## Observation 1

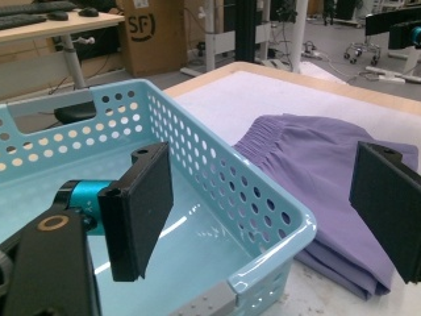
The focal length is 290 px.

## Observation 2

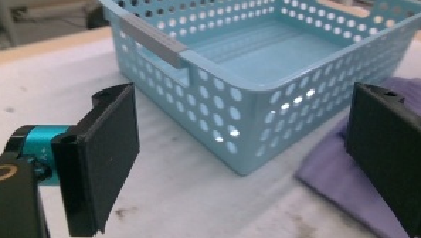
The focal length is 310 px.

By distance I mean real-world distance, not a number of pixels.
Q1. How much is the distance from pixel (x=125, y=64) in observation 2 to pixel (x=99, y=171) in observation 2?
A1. I'd say 0.250 m.

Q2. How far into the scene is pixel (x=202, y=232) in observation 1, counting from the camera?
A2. 0.265 m.

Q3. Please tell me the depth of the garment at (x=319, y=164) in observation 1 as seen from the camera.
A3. Depth: 0.319 m.

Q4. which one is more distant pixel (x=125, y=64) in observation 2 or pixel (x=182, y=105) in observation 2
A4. It would be pixel (x=125, y=64) in observation 2.

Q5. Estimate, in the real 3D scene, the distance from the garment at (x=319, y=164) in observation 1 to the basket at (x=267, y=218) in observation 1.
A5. The distance is about 0.144 m.

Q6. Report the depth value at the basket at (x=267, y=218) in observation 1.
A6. Roughly 0.207 m from the viewpoint.

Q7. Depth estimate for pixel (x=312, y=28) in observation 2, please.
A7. Looks like 0.433 m.

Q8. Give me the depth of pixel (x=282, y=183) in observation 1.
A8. Roughly 0.287 m.

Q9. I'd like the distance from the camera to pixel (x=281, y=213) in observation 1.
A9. Somewhere near 0.188 m.

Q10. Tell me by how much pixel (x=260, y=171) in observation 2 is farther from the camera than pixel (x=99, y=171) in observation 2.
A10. I'd say 0.155 m.

